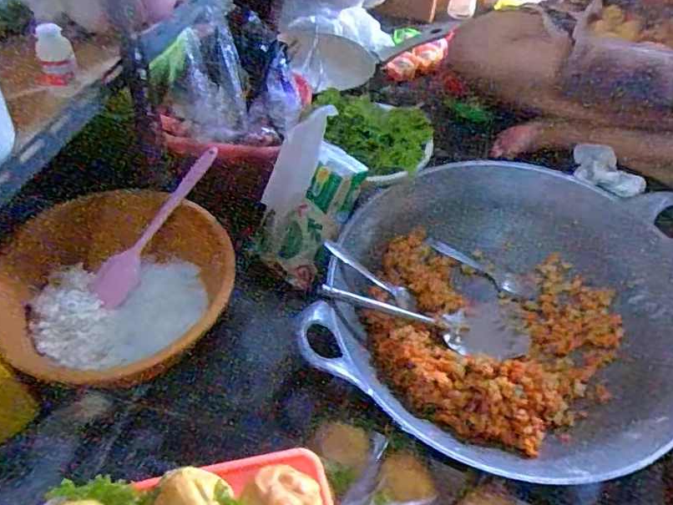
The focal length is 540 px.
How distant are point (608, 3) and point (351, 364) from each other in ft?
2.73

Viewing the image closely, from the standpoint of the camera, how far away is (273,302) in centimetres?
69.5

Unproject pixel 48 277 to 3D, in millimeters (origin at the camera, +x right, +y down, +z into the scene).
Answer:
(-351, 30, 655)

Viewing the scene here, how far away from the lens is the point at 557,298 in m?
0.74

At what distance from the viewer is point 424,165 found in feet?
2.47

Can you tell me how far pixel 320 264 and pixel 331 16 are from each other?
0.63 metres

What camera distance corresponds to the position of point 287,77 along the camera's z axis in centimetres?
77.6

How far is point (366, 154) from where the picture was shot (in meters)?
0.76

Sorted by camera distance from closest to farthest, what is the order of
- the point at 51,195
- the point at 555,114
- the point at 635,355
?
the point at 51,195
the point at 635,355
the point at 555,114

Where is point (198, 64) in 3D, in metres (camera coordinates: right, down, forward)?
(-0.178, -0.242, 0.696)

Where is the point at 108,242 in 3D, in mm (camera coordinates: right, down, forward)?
(-307, -14, 724)

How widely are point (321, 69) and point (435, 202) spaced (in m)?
0.44

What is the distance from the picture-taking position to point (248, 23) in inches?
29.31

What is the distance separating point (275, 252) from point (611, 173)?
0.60 meters

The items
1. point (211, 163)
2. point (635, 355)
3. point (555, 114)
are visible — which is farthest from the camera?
point (555, 114)

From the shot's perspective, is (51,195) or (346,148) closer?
(51,195)

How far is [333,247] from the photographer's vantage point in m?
0.69

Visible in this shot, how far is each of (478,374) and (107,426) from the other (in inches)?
16.49

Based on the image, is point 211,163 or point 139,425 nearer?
point 139,425

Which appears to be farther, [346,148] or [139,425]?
[346,148]

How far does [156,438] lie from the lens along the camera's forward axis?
2.059 ft

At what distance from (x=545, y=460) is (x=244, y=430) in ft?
1.12

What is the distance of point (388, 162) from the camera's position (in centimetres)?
76.1
